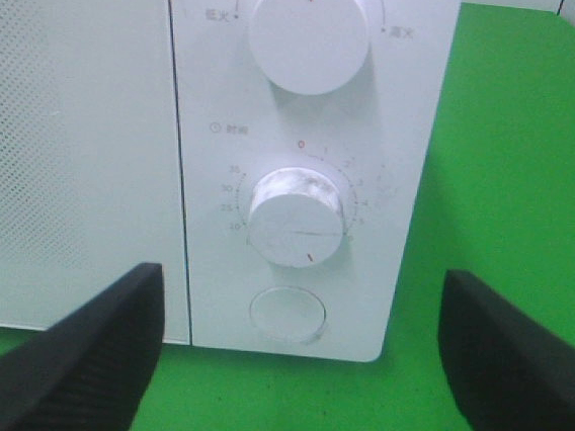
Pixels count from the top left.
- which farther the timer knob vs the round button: the round button
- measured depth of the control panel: 18.6 centimeters
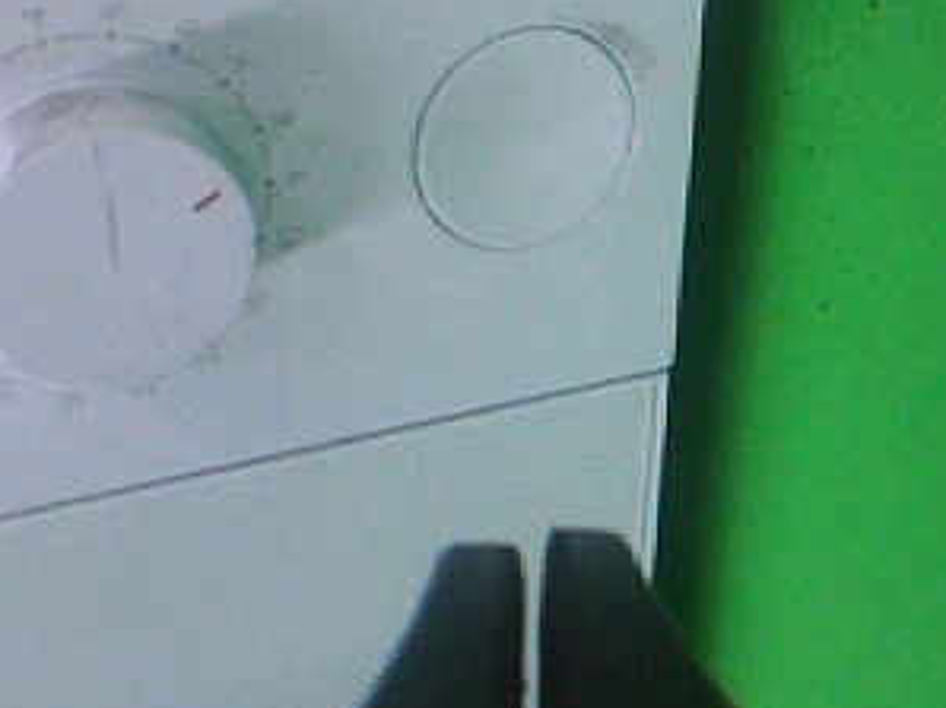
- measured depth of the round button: 23.1 centimeters
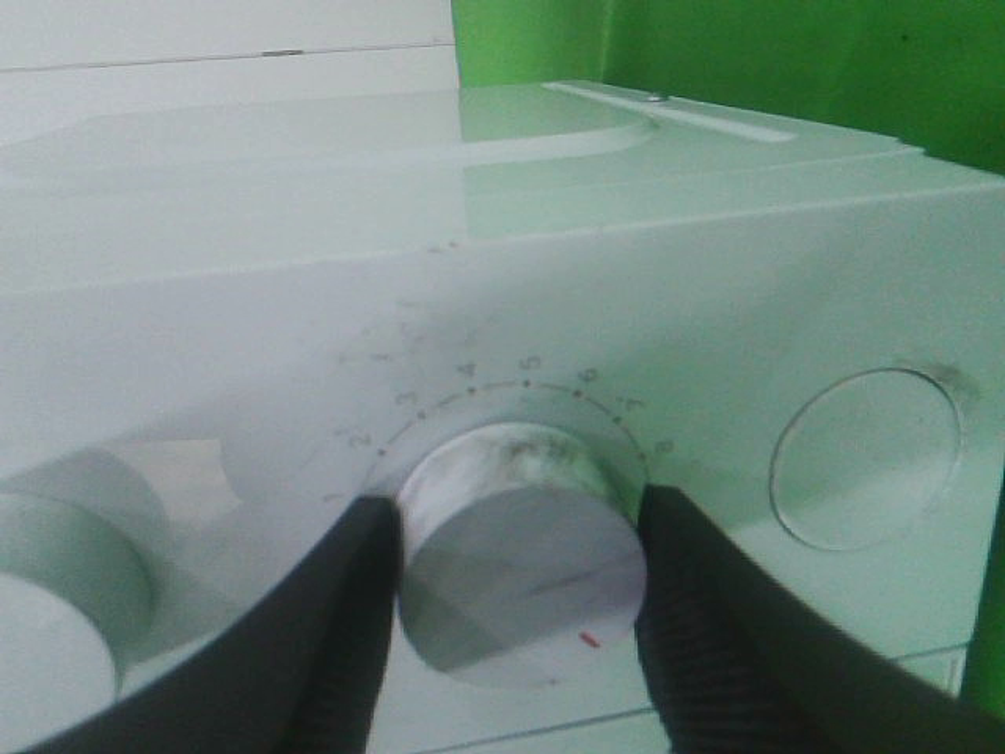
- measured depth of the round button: 13.5 centimeters
